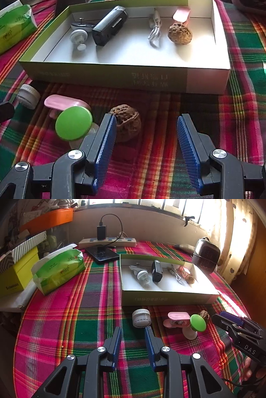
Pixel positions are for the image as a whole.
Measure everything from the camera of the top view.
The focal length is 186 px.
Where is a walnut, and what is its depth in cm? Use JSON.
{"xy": [126, 121], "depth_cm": 14.0}
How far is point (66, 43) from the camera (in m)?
0.270
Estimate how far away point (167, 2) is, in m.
0.262
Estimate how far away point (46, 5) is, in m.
0.438
